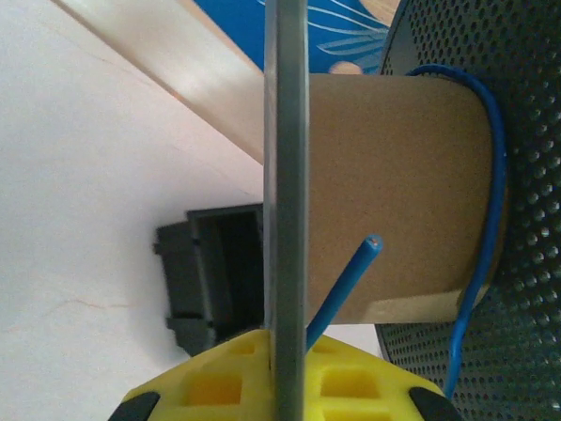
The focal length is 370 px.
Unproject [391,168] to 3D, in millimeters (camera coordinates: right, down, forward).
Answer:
(27, -10, 91)

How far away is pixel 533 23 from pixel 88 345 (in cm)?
41.6

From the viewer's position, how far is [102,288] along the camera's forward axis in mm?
387

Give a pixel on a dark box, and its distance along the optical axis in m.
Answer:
[213, 270], 0.506 m

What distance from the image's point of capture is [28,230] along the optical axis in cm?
34.2

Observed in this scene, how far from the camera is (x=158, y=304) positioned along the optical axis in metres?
0.433

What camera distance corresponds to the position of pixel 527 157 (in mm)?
88

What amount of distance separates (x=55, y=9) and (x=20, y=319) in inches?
12.70

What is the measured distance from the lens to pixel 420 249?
94 millimetres

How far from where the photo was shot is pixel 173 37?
429 millimetres

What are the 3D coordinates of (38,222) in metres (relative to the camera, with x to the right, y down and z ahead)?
(-0.232, 0.011, 0.349)

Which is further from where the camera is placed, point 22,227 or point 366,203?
point 22,227

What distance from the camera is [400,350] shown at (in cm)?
16.0

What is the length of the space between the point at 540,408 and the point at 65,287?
0.386m

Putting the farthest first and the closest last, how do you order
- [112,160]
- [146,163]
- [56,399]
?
[146,163] > [112,160] > [56,399]

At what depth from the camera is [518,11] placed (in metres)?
0.093

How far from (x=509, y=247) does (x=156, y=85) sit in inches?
18.96

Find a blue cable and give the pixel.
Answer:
(494, 204)

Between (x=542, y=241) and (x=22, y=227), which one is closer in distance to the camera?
(x=542, y=241)

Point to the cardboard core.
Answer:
(391, 194)
